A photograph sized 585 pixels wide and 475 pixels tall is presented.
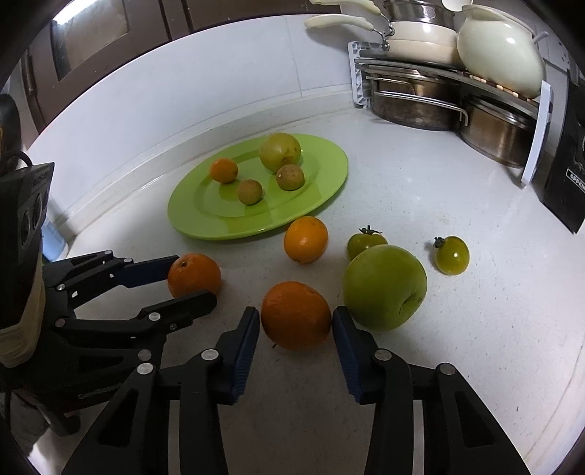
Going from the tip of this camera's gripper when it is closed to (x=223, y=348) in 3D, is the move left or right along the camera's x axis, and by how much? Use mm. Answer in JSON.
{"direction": "left", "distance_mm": 30}

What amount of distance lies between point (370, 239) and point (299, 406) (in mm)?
116

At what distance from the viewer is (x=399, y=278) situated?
0.102 meters

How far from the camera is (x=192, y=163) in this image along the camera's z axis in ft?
1.201

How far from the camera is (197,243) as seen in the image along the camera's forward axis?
0.697 ft

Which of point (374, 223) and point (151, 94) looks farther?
point (151, 94)

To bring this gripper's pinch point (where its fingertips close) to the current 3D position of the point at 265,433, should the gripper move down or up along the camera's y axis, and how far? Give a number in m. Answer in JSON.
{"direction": "down", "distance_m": 0.068}

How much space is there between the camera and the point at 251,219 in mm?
199

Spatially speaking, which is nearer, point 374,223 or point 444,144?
point 374,223

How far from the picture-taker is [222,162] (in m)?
0.254

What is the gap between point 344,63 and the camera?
366 mm

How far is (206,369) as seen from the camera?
0.220 ft

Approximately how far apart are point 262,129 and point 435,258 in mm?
396

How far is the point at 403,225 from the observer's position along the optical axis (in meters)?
0.183

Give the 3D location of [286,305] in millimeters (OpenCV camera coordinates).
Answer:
(-5, 27, 112)

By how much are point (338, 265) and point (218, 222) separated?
12.0 centimetres

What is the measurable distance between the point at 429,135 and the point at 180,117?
45.6 cm

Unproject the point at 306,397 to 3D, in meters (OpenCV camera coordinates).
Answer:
(0.006, 0.084, 0.109)

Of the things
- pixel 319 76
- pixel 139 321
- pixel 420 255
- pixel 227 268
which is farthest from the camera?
pixel 319 76

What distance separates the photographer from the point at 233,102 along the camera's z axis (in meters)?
0.352

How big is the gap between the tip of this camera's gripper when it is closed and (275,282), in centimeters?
4.2

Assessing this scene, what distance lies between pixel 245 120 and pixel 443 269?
40.9 cm

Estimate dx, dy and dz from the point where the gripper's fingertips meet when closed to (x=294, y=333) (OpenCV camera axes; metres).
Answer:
(-0.002, 0.005, -0.021)

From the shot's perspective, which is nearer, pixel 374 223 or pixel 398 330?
pixel 398 330

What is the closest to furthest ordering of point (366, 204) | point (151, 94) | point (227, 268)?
point (227, 268) < point (366, 204) < point (151, 94)

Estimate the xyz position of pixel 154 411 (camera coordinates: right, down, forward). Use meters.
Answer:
(-0.045, 0.051, 0.047)
